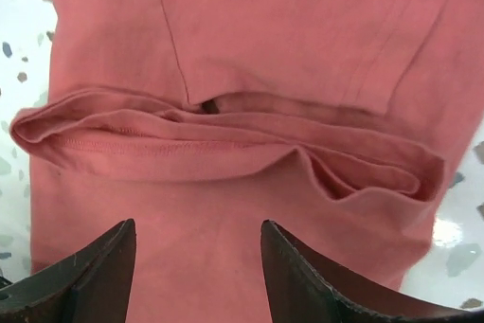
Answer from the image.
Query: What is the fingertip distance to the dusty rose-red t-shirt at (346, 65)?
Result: ~0.115 meters.
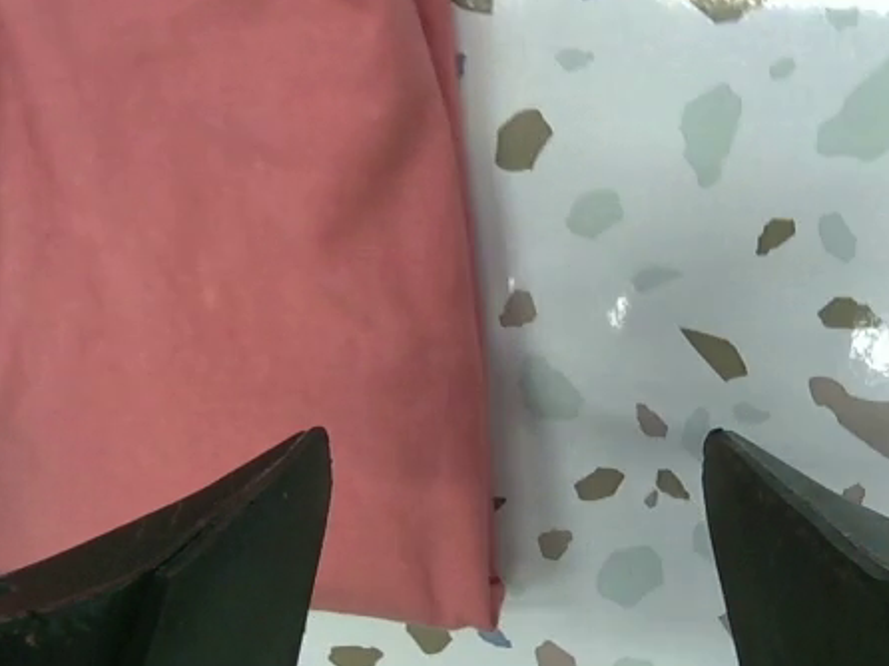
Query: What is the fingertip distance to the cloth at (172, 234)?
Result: ~0.124 meters.
